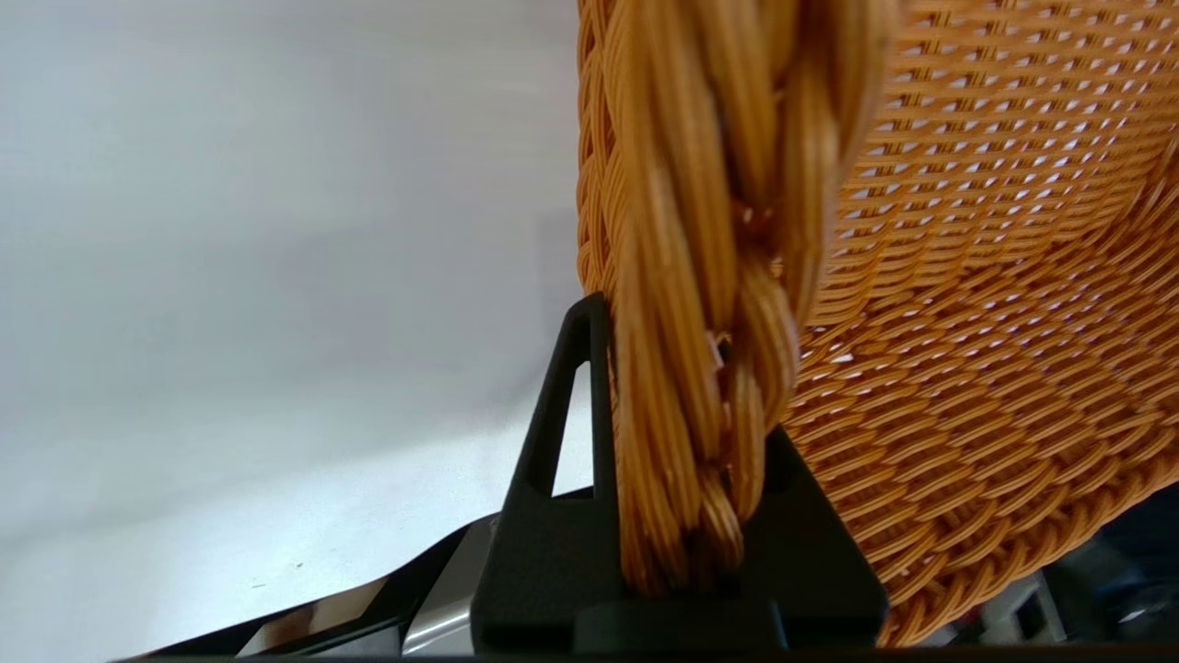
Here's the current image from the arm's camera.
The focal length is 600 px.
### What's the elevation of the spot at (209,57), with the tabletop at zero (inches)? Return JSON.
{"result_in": 0.0}

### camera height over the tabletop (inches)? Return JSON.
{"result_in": 6.6}

